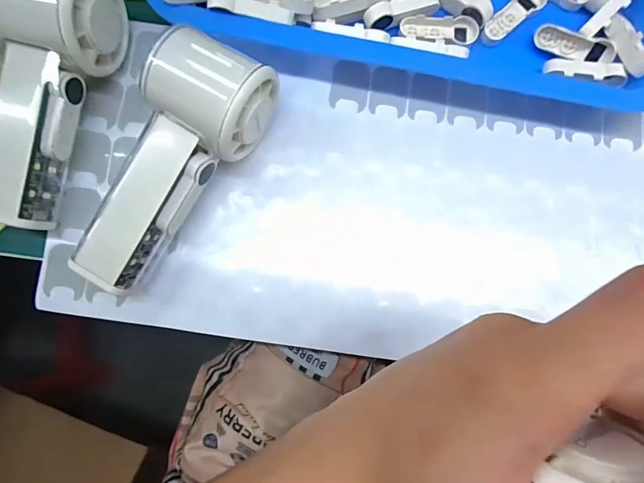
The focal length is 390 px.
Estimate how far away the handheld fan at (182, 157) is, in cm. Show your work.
Endpoints: (229, 47), (108, 292)
True size ≈ 15.5 cm
Apparent size = √((229 - 108)² + (292 - 47)²) = 273 px
Depth = focal length · true size / apparent size = 390 · 15.5 / 273 = 22.1 cm
